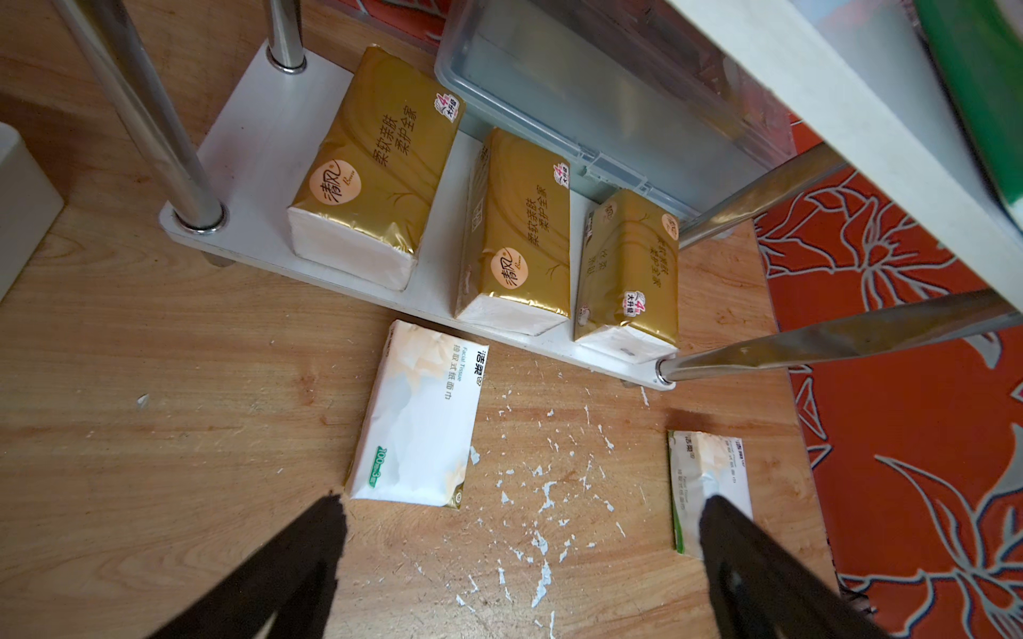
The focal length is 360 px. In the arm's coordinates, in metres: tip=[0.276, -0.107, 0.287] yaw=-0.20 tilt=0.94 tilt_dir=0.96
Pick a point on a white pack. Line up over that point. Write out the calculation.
White pack: at (410, 460)
Where the gripper would land: (383, 475)
Error right in the image ≈ 0.019 m
Error up in the image ≈ 0.010 m
Image right, in the arm's axes = (cos(yaw), sin(yaw)) = (cos(-0.20), sin(-0.20)) = (0.980, -0.199)
Image up, in the arm's axes = (-sin(yaw), cos(yaw)) = (0.199, 0.980)
Move = error right × image right + error up × image up = 0.019 × (0.980, -0.199) + 0.010 × (0.199, 0.980) = (0.021, 0.006) m
New position = tip + move = (0.276, -0.107) + (0.021, 0.006) = (0.297, -0.101) m
Distance to move = √(0.021² + 0.006²) = 0.022 m
Lined up already (within 0.02 m)? 0.022 ≥ 0.02, so no
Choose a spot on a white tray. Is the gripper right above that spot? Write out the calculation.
White tray: at (257, 152)
Where the gripper would land: (383, 475)
Error right in the image ≈ -0.126 m
Error up in the image ≈ 0.226 m
Image right, in the arm's axes = (cos(yaw), sin(yaw)) = (cos(-0.20), sin(-0.20)) = (0.980, -0.199)
Image up, in the arm's axes = (-sin(yaw), cos(yaw)) = (0.199, 0.980)
Move = error right × image right + error up × image up = -0.126 × (0.980, -0.199) + 0.226 × (0.199, 0.980) = (-0.079, 0.247) m
New position = tip + move = (0.276, -0.107) + (-0.079, 0.247) = (0.197, 0.140) m
Distance to move = √((-0.079)² + 0.247²) = 0.259 m
Lined up (within 0.02 m)? 0.259 ≥ 0.02, so no
